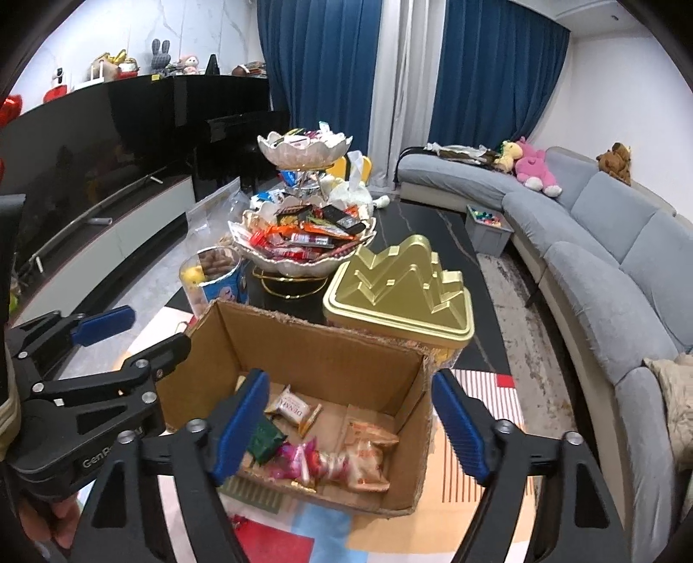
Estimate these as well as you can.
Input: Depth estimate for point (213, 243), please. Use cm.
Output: 47.7 cm
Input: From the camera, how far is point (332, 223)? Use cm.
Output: 51.6 cm
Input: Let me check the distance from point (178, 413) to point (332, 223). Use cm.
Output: 42.7 cm
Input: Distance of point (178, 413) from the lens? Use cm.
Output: 21.3 cm
